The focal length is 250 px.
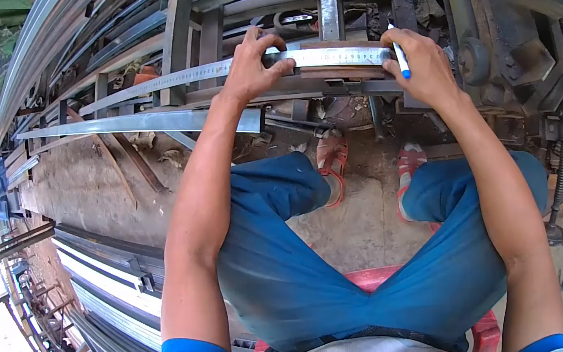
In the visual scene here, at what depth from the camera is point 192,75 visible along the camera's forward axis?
0.461 m

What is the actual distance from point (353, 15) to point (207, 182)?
696 mm

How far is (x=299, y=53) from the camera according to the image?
385 mm

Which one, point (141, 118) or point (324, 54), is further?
point (141, 118)

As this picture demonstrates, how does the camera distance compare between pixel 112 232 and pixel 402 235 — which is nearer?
pixel 402 235

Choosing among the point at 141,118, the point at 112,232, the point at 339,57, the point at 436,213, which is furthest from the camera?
the point at 112,232

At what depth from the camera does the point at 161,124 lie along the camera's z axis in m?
0.712

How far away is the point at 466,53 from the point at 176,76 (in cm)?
58.5

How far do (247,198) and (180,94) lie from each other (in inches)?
12.85

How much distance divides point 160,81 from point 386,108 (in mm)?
627

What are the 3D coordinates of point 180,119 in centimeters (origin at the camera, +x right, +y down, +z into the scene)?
(-29.5, -16.2, 67.0)

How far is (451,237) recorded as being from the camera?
0.306m

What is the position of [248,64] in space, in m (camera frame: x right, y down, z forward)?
(-0.054, -0.171, 0.357)

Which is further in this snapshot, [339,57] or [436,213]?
[436,213]

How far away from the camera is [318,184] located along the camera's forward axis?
64.2cm

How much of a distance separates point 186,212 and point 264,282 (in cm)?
16.7

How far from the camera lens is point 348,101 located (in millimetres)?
741

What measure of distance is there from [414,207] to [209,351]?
584mm

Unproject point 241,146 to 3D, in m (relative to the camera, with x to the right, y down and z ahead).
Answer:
(-0.143, -0.105, 0.875)

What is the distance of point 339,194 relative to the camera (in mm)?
726

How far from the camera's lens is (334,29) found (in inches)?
14.39

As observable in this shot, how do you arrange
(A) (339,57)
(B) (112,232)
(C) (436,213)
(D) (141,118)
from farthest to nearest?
1. (B) (112,232)
2. (D) (141,118)
3. (C) (436,213)
4. (A) (339,57)

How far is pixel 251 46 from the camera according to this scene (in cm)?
35.3
